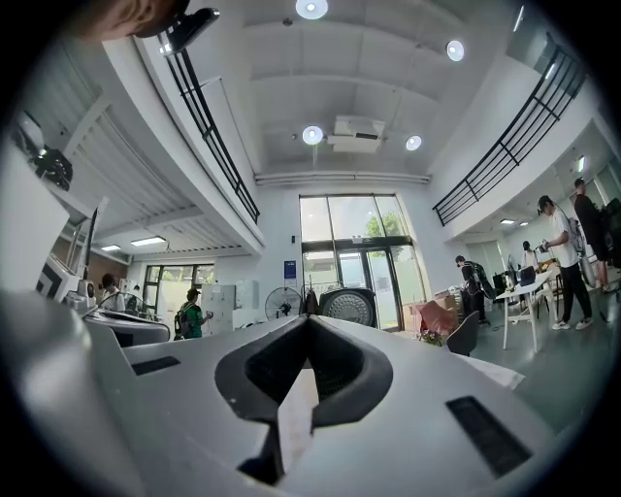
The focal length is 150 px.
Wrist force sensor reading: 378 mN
Am I right that the point located at (348,305) is closer to the camera than the spot at pixel (365,182), or not?
Answer:
yes
What is the direct line distance between the spot at pixel (185,248) and the point located at (348,305)? Measure in feet.
Answer:
15.7
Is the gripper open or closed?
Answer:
The gripper looks partly open, with a gap between its black fingers that meet or nearly meet at the tips.
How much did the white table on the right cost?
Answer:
I can't tell the table's price from a photo.
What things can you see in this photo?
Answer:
I can see a gripper, several people, fans, a white table, a dark chair, tall windows, black railings, grey cabinets and round ceiling lights.
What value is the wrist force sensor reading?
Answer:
The wrist force sensor reads 378 mN.
